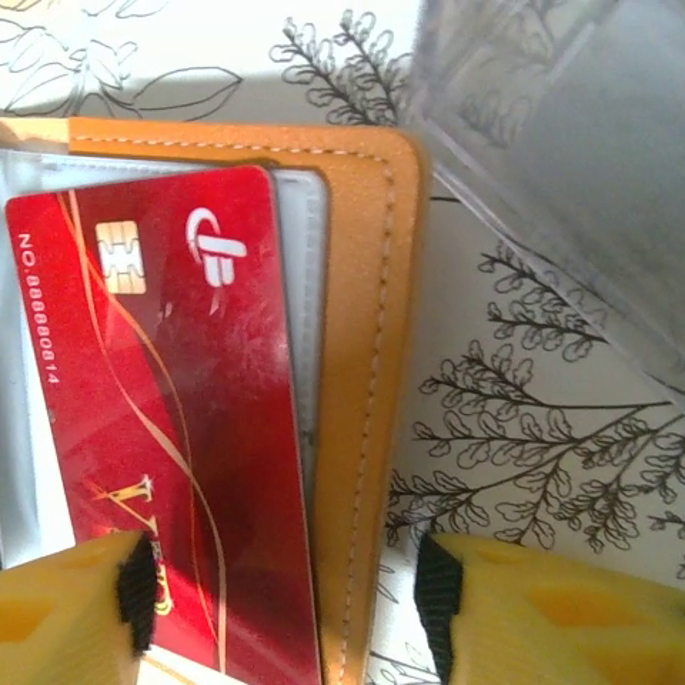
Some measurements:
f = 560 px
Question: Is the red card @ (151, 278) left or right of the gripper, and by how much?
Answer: Left 2.1cm.

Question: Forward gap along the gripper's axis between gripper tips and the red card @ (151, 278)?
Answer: 1.0cm.

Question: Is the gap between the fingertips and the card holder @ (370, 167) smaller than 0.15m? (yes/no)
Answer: Yes.

